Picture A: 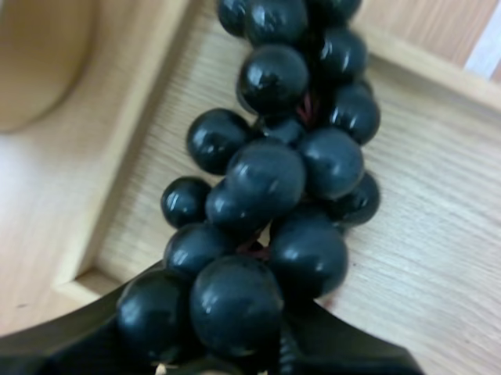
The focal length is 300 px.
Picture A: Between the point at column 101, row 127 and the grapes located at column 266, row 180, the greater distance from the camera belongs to the point at column 101, row 127.
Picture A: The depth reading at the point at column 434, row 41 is 0.132 meters.
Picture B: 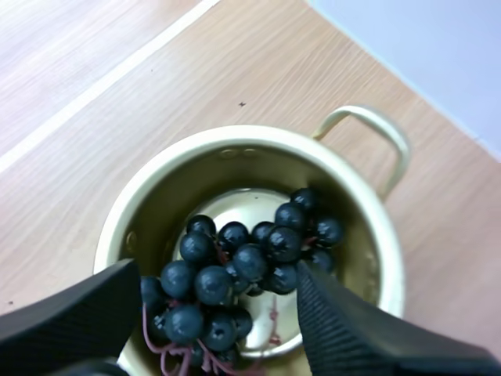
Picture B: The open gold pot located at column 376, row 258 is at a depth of 0.160 meters.
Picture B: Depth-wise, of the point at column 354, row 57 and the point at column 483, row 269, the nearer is the point at column 483, row 269.
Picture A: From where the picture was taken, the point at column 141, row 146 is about 0.143 meters away.
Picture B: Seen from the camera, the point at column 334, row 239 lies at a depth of 0.180 meters.
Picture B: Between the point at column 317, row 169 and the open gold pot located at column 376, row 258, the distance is 0.058 meters.
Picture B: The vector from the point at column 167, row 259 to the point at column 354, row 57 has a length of 0.235 meters.
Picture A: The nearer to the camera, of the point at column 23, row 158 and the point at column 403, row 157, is the point at column 403, row 157.
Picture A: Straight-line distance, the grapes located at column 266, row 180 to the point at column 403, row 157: 0.080 meters.
